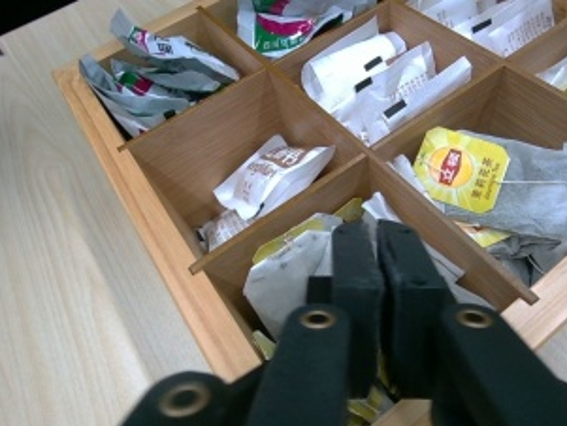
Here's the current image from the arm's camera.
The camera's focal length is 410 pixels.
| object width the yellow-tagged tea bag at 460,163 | 3.1 centimeters. |
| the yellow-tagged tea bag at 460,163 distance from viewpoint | 15.1 centimeters. |
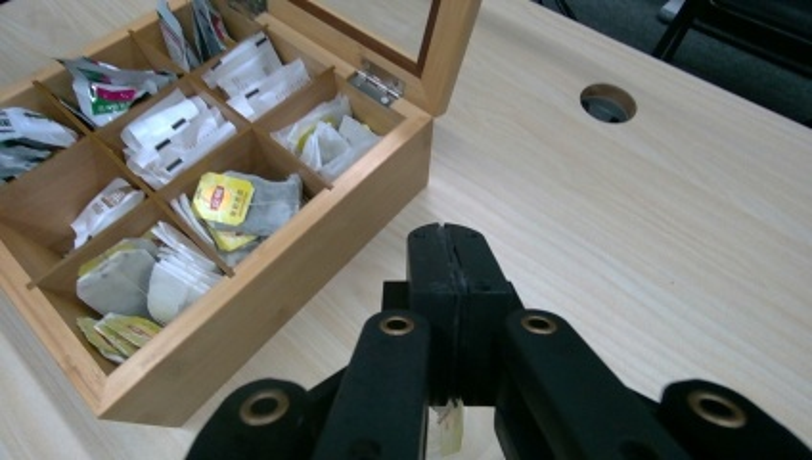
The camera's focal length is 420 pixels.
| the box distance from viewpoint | 19.4 centimeters. |
